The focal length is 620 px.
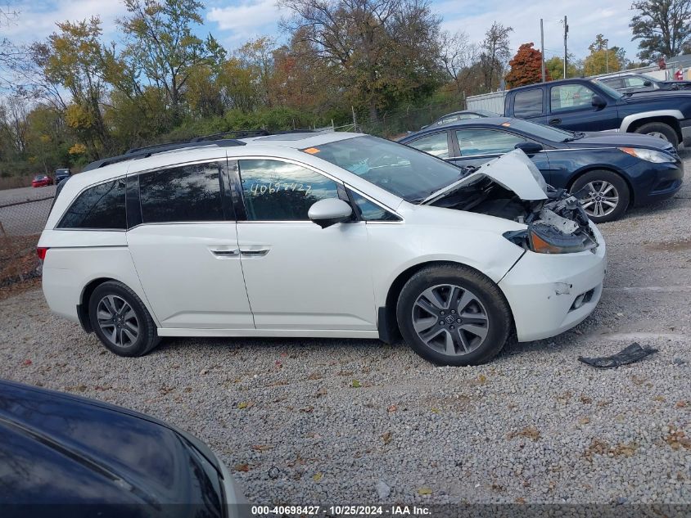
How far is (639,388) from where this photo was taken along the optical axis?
3638mm

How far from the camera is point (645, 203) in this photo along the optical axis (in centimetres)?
776

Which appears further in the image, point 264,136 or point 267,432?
point 264,136

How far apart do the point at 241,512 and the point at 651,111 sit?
11276mm

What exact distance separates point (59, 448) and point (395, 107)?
40621 mm

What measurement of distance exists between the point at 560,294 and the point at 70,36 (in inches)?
1803

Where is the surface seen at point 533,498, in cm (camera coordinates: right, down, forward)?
(87, 111, 286)

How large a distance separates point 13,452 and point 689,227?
7.26 meters

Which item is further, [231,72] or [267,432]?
[231,72]

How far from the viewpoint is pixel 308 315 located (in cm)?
465

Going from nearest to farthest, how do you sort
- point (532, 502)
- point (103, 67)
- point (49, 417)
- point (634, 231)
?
1. point (49, 417)
2. point (532, 502)
3. point (634, 231)
4. point (103, 67)

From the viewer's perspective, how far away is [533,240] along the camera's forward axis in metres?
4.12

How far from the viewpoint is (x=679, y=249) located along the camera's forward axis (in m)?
6.40

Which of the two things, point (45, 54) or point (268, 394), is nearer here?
point (268, 394)

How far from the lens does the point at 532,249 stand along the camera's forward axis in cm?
410

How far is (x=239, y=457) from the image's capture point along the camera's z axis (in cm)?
362

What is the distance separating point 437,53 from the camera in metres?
40.3

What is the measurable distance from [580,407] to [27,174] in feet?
206

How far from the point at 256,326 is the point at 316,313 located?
55cm

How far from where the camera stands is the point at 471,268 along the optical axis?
4.14 m

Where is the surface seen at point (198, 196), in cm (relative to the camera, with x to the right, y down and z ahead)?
(-117, -50, 493)

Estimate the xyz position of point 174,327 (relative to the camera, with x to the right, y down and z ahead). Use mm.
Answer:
(-1439, 580, 5214)

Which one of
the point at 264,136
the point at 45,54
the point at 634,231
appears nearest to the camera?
the point at 264,136
